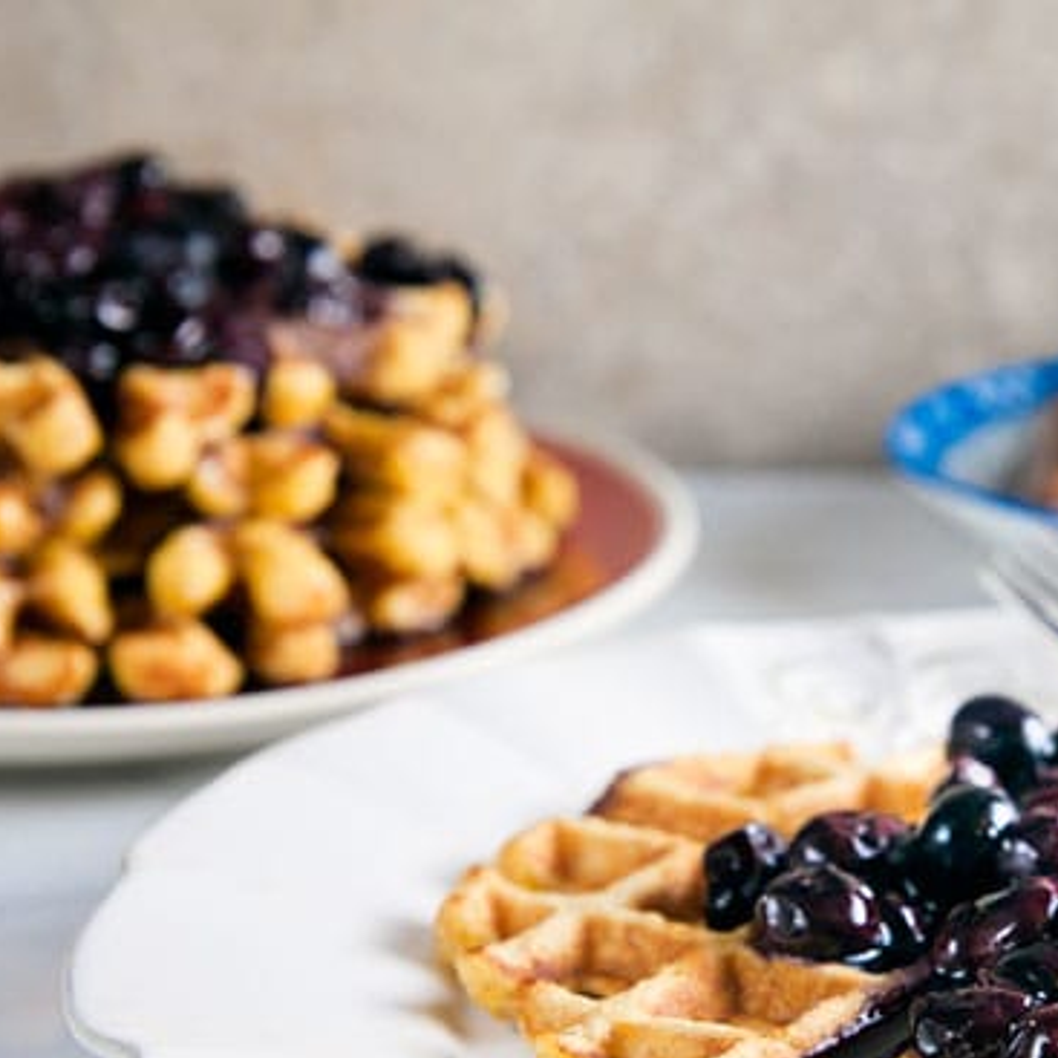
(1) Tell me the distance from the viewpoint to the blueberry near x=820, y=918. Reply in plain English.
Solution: 55.7 centimeters from the camera.
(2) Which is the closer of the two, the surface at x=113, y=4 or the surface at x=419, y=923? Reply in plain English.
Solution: It's the surface at x=419, y=923.
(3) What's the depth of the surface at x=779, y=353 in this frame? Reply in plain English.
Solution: 88.5 centimeters.
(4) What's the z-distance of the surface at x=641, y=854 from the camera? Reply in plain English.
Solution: About 60.3 centimeters from the camera.
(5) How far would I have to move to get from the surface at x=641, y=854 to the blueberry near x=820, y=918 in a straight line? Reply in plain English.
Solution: Close to 5.3 centimeters.
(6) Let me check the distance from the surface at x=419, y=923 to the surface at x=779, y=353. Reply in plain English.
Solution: Estimated: 31.0 centimeters.
